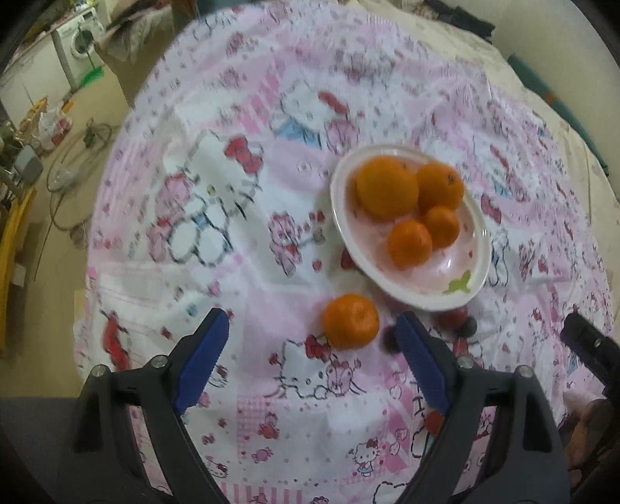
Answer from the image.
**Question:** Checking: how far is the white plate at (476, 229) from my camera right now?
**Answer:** 23.8 centimetres

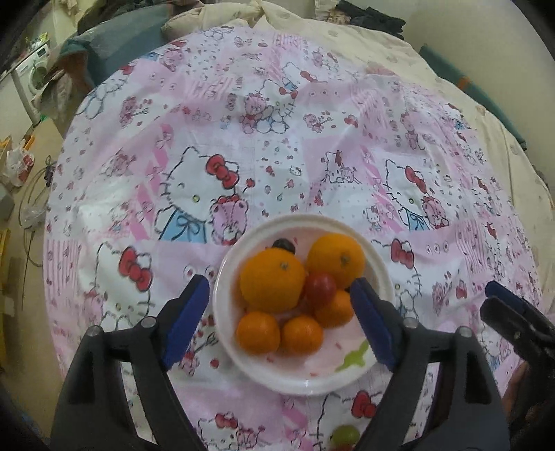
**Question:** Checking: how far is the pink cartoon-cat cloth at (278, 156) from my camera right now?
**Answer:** 28.6 centimetres

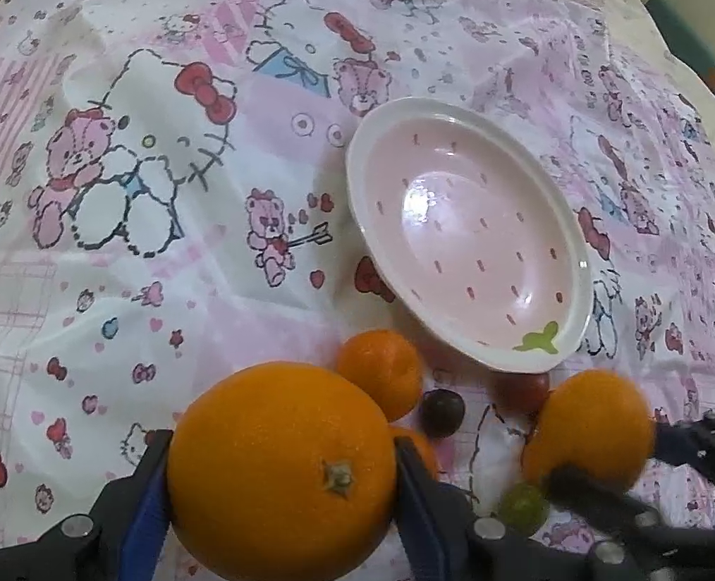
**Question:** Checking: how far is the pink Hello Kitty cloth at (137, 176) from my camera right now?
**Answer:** 18.3 centimetres

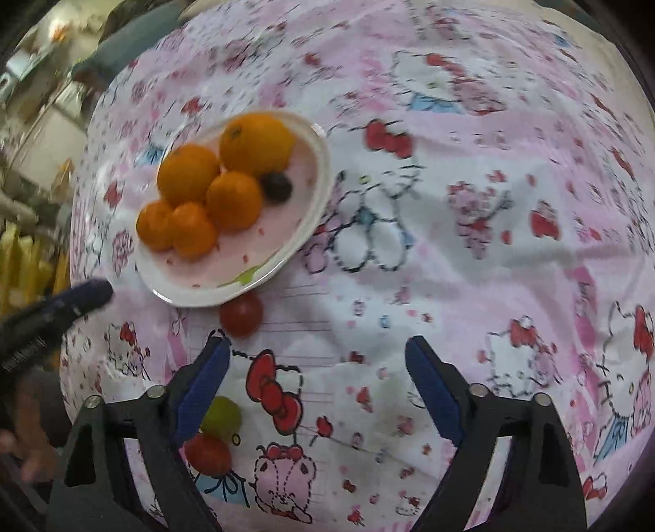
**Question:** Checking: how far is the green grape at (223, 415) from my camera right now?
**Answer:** 13.9 centimetres

